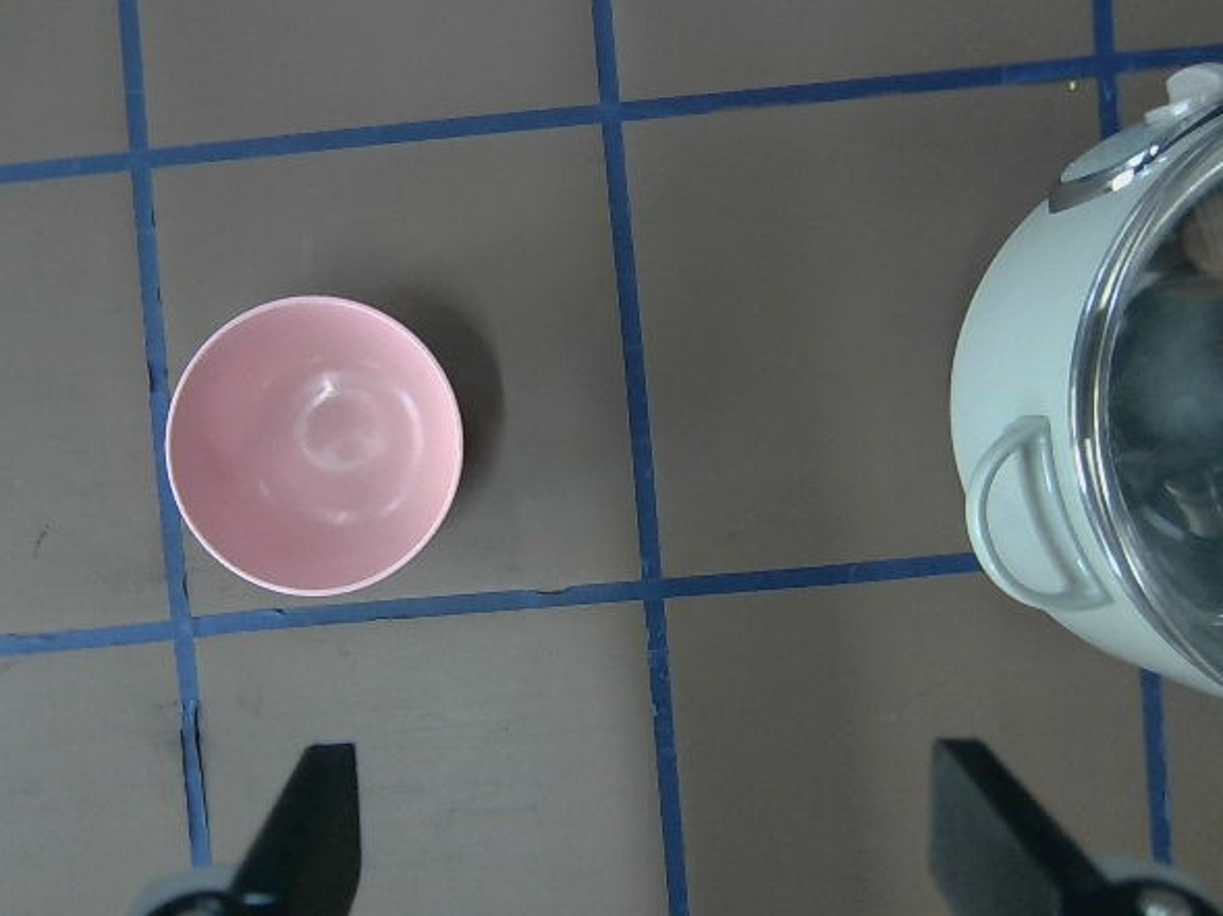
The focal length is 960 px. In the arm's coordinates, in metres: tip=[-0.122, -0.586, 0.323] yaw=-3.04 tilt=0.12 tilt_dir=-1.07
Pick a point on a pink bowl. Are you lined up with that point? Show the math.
Pink bowl: at (316, 422)
Going straight down, the gripper lands at: (619, 536)
Gap right in the picture ≈ -0.150 m
Gap up in the picture ≈ 0.058 m
Picture right, in the arm's axes = (cos(yaw), sin(yaw)) = (cos(-3.04), sin(-3.04)) = (-0.995, -0.101)
Picture up, in the arm's axes = (-sin(yaw), cos(yaw)) = (0.101, -0.995)
Move = gap right · picture right + gap up · picture up = -0.150 · (-0.995, -0.101) + 0.058 · (0.101, -0.995) = (0.155, -0.043) m
New position = tip + move = (-0.122, -0.586) + (0.155, -0.043) = (0.033, -0.629) m
Length of the move = √(0.155² + (-0.043)²) = 0.161 m
Lined up (within 0.02 m)? 0.161 ≥ 0.02, so no
